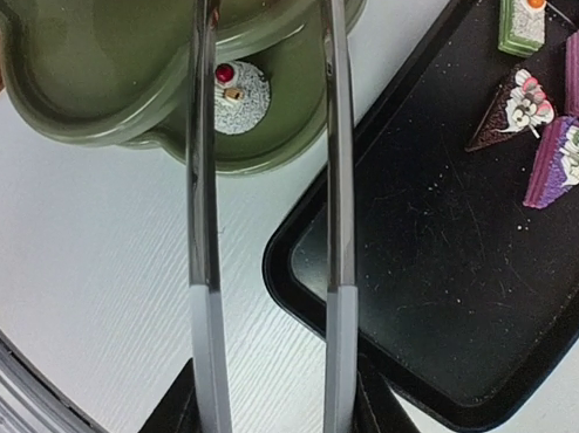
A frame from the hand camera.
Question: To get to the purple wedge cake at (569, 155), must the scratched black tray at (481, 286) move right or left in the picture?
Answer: Right.

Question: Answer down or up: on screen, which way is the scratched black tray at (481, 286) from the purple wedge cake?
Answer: Down.

